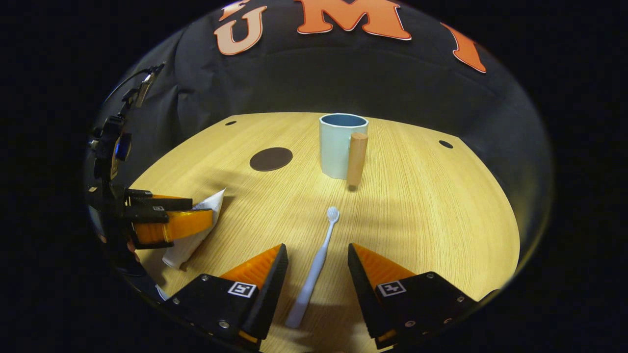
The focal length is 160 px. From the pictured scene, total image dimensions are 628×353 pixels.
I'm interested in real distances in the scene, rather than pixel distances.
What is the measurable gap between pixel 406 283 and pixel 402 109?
575mm

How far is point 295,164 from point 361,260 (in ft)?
0.76

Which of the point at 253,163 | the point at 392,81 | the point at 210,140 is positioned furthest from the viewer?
the point at 210,140

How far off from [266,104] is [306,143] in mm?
404

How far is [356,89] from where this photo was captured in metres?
0.43

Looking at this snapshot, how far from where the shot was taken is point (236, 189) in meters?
0.25

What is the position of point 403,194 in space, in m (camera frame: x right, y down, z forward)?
(0.142, 0.025, 0.224)

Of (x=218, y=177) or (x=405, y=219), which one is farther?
(x=218, y=177)

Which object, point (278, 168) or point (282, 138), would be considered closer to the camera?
point (278, 168)

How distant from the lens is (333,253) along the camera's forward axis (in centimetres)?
16.2

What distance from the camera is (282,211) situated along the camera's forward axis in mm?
214

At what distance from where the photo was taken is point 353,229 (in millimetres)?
185

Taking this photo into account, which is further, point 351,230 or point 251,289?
point 351,230

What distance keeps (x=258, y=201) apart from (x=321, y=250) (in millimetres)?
128

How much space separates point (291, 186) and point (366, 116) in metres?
0.45

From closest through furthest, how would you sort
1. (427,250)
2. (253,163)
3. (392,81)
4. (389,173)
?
1. (427,250)
2. (389,173)
3. (253,163)
4. (392,81)

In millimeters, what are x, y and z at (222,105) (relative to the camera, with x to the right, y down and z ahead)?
(-472, -442, 611)

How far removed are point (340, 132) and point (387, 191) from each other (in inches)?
5.05

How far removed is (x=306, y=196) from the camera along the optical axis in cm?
23.5

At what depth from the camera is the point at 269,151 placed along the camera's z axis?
0.35m

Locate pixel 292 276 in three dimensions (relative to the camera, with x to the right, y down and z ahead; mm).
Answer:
(-24, 117, 141)

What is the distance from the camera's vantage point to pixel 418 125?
0.46 metres

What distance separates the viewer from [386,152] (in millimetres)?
325
